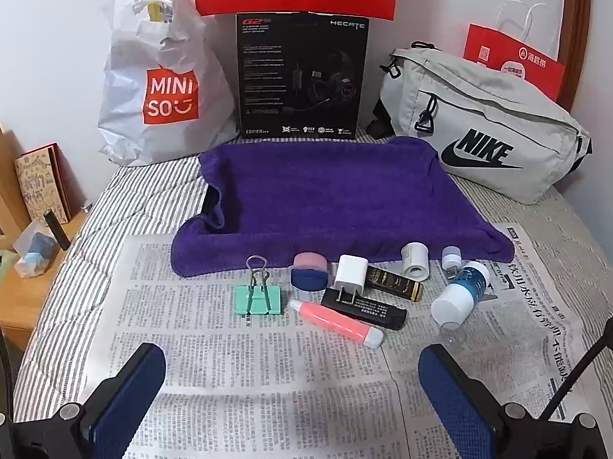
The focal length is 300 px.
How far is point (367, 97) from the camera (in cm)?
54.9
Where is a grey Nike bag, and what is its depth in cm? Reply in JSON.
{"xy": [479, 124], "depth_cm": 38.1}
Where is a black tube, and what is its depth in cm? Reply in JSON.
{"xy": [366, 308], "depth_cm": 26.8}
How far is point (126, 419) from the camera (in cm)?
7.2
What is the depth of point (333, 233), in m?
0.30
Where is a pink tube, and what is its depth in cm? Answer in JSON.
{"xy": [337, 323], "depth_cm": 25.8}
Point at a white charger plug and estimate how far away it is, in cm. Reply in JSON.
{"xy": [350, 272], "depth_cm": 27.1}
